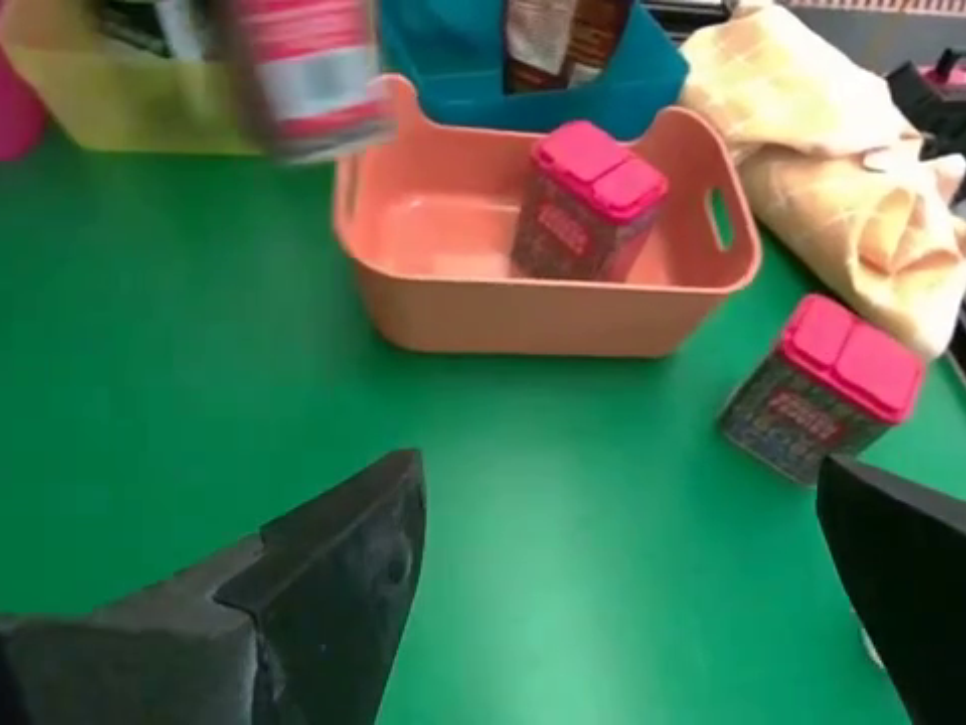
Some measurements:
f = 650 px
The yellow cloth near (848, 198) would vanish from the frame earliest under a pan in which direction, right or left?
left
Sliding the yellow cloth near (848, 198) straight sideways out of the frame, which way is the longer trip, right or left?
left
